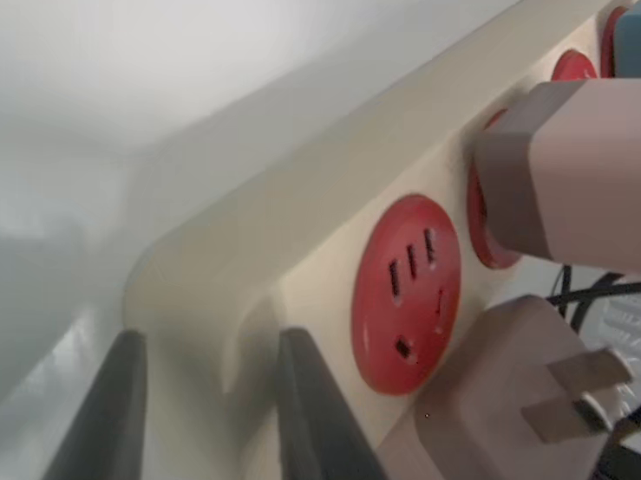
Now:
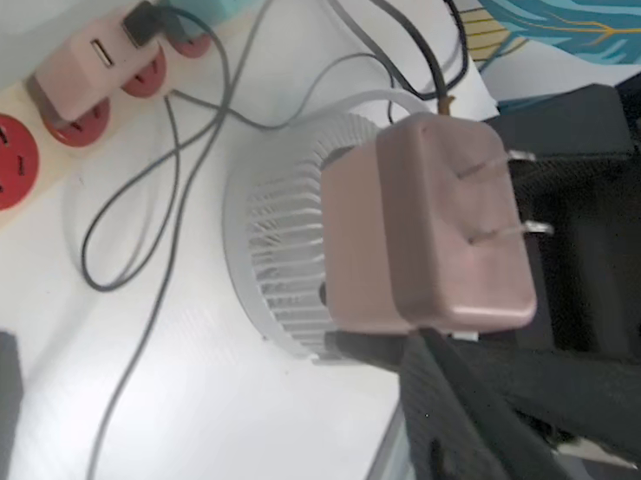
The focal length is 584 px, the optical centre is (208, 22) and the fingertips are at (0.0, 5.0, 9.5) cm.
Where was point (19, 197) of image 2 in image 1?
[422, 377]
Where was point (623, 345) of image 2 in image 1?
out of view
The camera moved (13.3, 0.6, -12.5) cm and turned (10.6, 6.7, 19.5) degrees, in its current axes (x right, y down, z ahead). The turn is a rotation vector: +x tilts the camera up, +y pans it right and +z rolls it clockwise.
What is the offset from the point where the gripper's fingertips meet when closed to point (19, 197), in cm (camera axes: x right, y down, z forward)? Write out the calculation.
In image 1: (422, 377)
Lens distortion: small
With the camera's turn undone = (422, 377) rotated by (-10.6, -6.7, -19.5) degrees = (501, 426)
Disparity in x = 501 - 19 = 482 px
Pixels from centre = 501 - 208 = 293 px
Depth = (focal length × move right - pixels from centre × move ahead) / disparity = (584 × 13.3 - 293 × (-12.5)) / 482 = (7767.2 - (-3662.5)) / 482 = 11429.7 / 482 = 23.7 cm
Right of the camera ≈ -7.7 cm
Down from the camera ≈ 6.7 cm
Offset = (right, down, depth) - fingertips = (-7.7, 6.7, 23.7) - (0.0, 5.0, 9.5) = (-7.7, 1.7, 14.2) cm
Between the fingers? no
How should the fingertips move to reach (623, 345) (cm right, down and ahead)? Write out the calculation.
In image 1: out of view, so can't triangulate
Depth by eye ≈ 15.3 cm
Right of the camera ≈ 10.9 cm
Down from the camera ≈ 8.0 cm
Offset = (right, down, depth) - fingertips = (10.9, 8.0, 15.3) - (0.0, 5.0, 9.5) = (10.9, 3.0, 5.8) cm
Between the fingers? no
